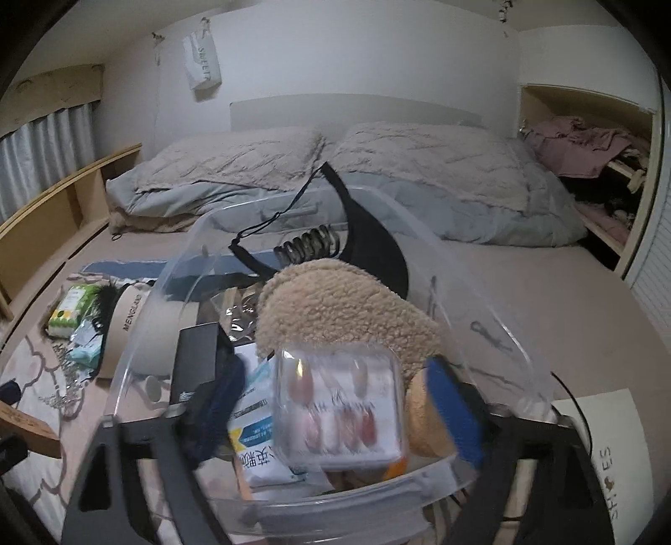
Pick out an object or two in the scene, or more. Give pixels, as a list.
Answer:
- clear plastic nail box (339, 413)

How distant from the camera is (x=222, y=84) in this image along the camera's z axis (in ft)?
2.639

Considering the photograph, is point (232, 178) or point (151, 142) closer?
point (232, 178)

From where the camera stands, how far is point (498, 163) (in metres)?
0.654

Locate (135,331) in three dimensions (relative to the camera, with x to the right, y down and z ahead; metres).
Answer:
(-0.156, 0.032, 0.154)

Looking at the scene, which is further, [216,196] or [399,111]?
[399,111]

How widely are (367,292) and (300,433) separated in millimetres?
100

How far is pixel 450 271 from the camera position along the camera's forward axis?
195mm

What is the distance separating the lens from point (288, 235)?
0.384m

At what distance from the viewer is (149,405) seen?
5.30 inches

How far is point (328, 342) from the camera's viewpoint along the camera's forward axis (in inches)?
6.32

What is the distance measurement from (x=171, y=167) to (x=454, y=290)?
94.3 centimetres

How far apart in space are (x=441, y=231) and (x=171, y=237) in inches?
33.24

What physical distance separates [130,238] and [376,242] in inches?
36.44

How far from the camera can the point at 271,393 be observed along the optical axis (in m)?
0.149

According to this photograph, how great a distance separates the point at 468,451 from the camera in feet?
0.217

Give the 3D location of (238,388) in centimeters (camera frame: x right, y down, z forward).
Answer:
(-4.4, 4.4, 10.3)

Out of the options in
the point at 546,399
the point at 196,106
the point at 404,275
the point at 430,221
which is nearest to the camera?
the point at 546,399
